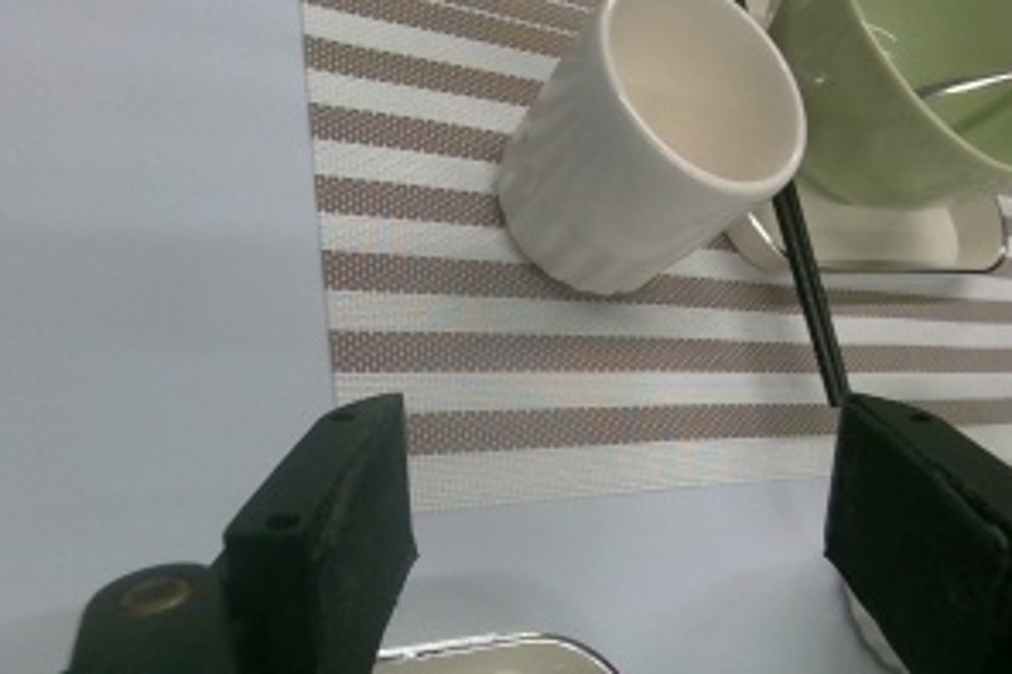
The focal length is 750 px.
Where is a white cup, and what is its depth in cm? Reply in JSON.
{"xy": [654, 145], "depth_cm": 16.5}
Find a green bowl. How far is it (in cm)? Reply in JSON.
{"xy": [900, 152], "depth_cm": 23.9}
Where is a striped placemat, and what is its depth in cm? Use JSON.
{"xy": [644, 391], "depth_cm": 23.0}
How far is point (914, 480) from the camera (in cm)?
8.3
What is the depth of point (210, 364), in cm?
17.6
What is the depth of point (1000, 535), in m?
0.070
